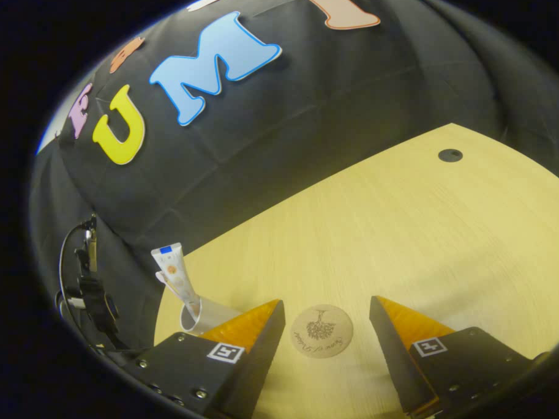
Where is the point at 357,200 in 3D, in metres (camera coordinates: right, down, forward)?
(0.161, -0.021, 0.383)

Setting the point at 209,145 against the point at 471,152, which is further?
the point at 209,145

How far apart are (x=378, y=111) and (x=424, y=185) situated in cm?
26.0

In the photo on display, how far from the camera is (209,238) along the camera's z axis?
778 mm

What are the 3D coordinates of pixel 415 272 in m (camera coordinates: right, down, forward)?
(0.175, 0.096, 0.201)

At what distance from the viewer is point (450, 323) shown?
0.391ft

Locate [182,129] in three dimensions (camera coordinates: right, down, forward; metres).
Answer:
(-0.313, -0.274, 0.507)

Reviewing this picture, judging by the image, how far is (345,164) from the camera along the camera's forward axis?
0.51 m

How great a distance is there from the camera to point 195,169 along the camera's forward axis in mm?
587

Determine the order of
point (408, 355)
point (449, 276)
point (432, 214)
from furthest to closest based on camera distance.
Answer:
point (432, 214) → point (449, 276) → point (408, 355)

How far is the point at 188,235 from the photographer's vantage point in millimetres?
767

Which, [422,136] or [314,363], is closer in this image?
[314,363]

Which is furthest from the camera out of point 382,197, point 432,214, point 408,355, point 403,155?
point 403,155

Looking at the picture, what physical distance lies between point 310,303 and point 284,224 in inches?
9.70

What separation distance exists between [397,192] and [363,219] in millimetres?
96

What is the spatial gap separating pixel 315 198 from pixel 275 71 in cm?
38.7

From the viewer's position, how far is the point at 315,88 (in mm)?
387

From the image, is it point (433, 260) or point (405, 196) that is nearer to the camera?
point (433, 260)

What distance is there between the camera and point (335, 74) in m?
0.36

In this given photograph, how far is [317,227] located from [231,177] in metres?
0.33

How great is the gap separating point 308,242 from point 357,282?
14.6 cm

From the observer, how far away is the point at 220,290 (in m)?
0.43

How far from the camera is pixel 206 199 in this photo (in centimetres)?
65.4
